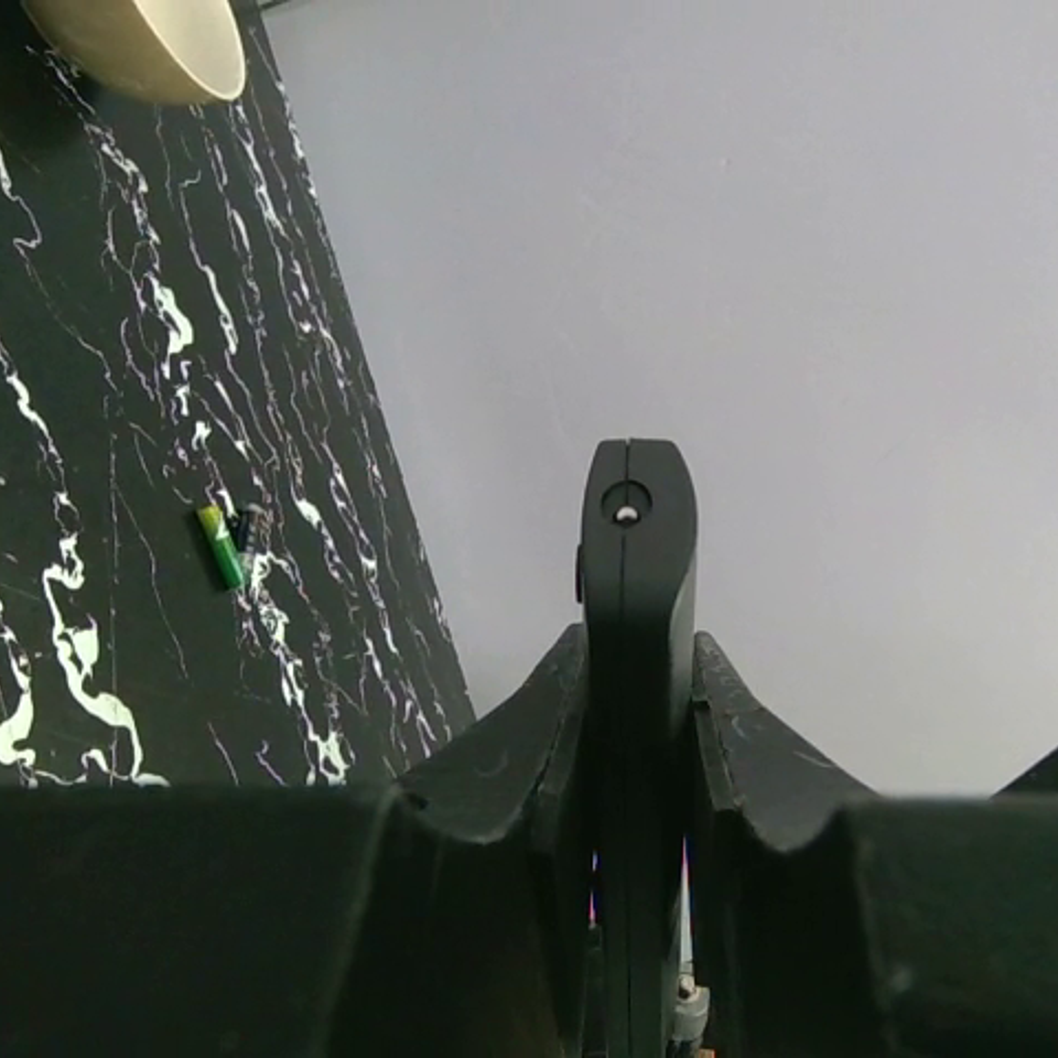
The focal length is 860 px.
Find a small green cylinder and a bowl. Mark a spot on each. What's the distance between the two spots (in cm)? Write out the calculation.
Small green cylinder: at (212, 519), depth ≈ 42.6 cm
Bowl: at (153, 49), depth ≈ 39.1 cm
Gap across the image ≈ 21.6 cm
Depth gap = 42.6 - 39.1 = 3.5 cm
Distance = sqrt(gap across the image^2 + depth gap^2) = sqrt(21.6^2 + 3.5^2) = 21.9 cm
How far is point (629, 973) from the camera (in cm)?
12.1
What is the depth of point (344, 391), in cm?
64.7
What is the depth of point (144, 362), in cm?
41.5
